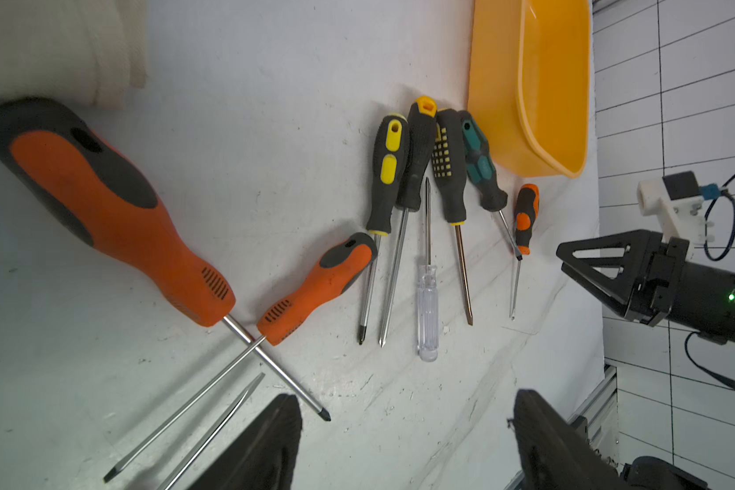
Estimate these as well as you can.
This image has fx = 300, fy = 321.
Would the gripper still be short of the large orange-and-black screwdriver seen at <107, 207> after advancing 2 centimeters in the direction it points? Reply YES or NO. YES
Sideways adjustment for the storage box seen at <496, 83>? Right by 9.4 centimeters
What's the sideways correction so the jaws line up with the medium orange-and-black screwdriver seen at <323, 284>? Left by 4.3 centimeters
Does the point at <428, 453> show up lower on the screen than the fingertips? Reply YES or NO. YES
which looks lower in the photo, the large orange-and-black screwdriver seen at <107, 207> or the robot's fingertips The robot's fingertips
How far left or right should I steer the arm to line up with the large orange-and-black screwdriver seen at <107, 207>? Left by 10.6 centimeters
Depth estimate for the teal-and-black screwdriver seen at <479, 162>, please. 27.9 centimeters
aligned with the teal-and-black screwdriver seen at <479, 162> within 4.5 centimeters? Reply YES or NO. NO
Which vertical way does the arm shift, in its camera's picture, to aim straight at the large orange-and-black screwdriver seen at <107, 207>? Up
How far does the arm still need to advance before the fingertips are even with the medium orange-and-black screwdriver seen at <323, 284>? 8.2 centimeters
